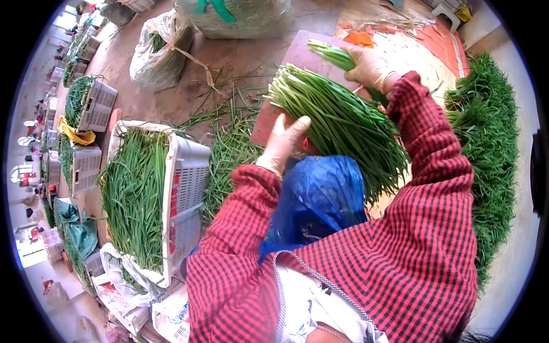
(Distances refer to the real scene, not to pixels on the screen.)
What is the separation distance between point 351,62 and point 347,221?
328 mm

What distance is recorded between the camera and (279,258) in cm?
29.8

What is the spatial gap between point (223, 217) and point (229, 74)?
32.71 inches

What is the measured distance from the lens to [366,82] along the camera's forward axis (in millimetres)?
249

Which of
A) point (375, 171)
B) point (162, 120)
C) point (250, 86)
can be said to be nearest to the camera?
point (375, 171)

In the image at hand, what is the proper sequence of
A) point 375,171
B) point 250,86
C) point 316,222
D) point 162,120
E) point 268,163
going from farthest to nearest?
point 162,120 → point 250,86 → point 375,171 → point 316,222 → point 268,163

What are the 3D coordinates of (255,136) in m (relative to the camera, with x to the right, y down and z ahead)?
(-0.064, -0.109, 0.506)

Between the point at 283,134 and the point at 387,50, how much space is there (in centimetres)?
94.7

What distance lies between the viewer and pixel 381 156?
40.6cm

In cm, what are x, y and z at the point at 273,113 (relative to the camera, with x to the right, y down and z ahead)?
(-1.0, -17.1, 48.1)

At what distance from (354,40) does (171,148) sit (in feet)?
3.390

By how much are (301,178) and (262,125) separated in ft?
0.727

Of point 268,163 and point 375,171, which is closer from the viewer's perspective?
point 268,163

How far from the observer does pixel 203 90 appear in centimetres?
83.2

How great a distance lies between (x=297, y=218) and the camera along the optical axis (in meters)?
0.359

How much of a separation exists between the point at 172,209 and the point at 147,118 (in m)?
0.806

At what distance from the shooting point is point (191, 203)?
70.2cm

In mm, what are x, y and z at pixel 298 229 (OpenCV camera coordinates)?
(48, 122, 372)

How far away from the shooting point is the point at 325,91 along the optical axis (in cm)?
36.2

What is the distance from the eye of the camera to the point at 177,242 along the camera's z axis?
613 mm

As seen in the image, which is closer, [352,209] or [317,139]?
[352,209]

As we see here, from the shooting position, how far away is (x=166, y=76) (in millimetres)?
738
